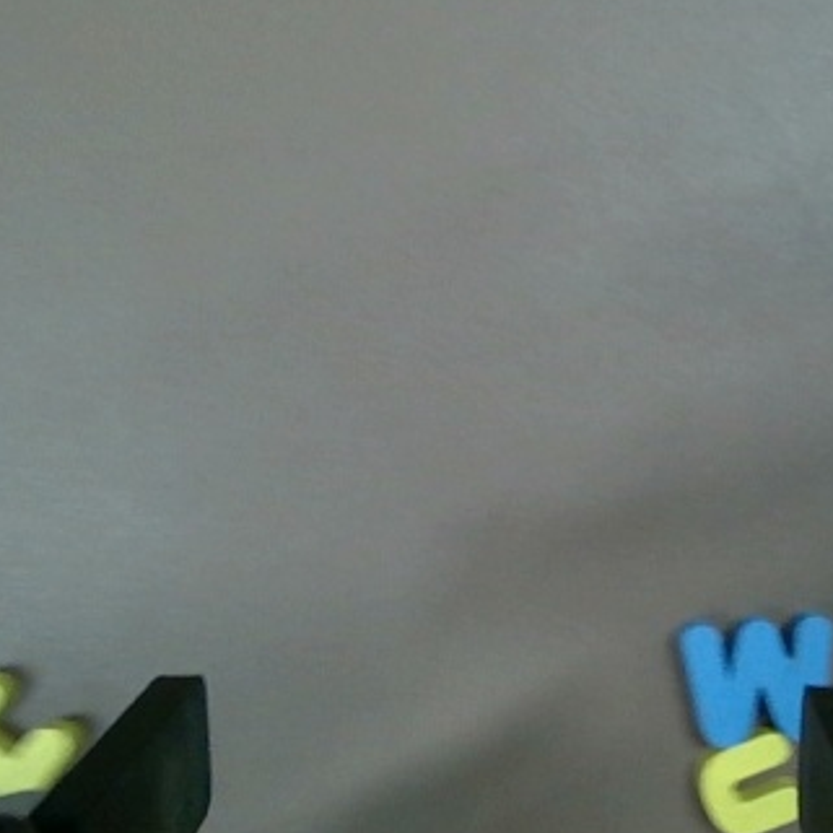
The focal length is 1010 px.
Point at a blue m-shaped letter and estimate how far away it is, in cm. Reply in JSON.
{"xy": [772, 668], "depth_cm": 25.5}
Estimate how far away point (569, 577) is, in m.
0.258
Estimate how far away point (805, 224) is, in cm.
26.9
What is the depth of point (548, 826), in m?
0.255
